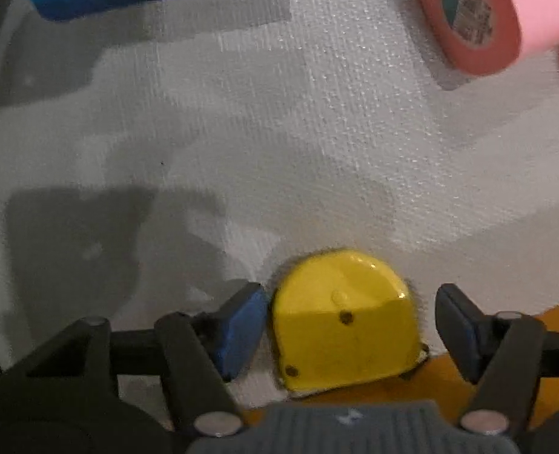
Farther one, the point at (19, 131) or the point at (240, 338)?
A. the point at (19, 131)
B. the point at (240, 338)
A
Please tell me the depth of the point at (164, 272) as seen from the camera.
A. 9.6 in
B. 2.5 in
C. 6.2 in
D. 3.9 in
C
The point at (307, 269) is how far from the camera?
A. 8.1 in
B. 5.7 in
B
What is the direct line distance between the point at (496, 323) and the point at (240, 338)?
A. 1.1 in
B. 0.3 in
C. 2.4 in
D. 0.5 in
C
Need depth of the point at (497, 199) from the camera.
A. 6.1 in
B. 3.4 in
A
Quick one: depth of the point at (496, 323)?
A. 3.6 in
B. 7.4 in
A
